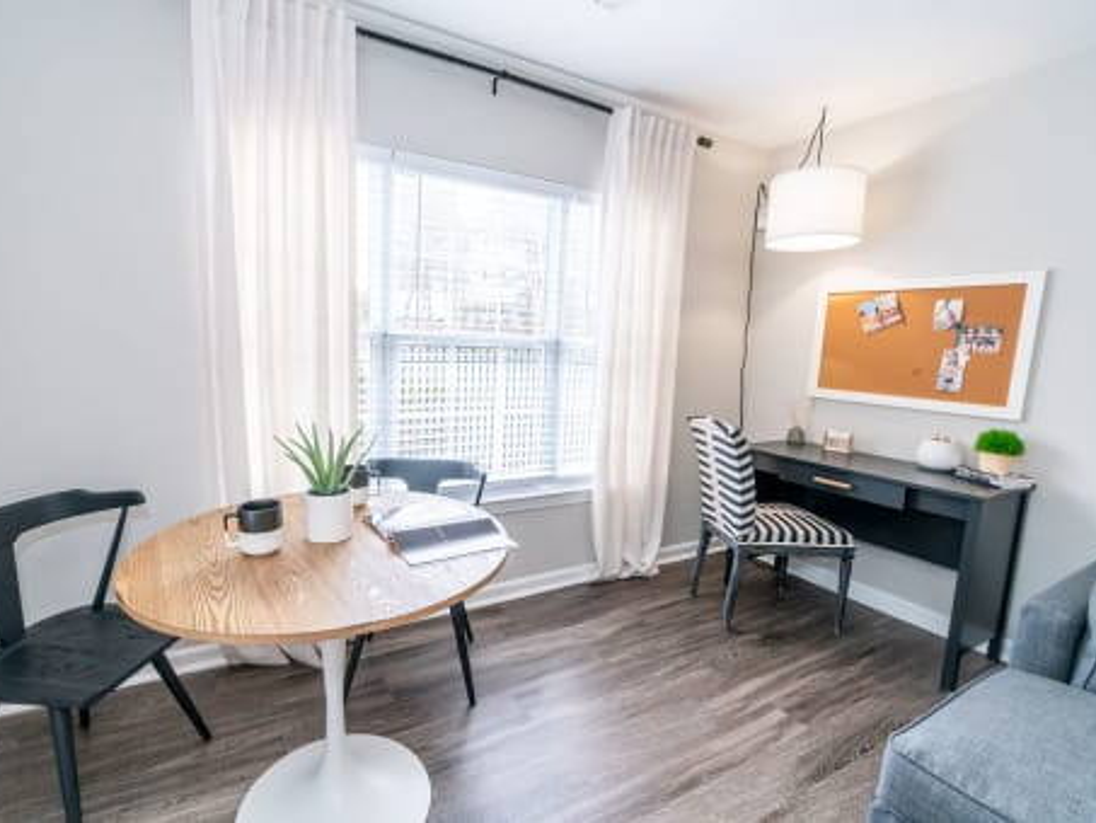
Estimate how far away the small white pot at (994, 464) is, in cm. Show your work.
Edge pixels: (976, 455), (1016, 461)
Actual span: about 17.1 cm
Span in the image = sqrt((1016 - 976)^2 + (461 - 455)^2) = 40 px
Focal length: about 520 px
Depth = focal length * actual span / span in the image = 520 * 17.1 / 40 = 222.3 cm
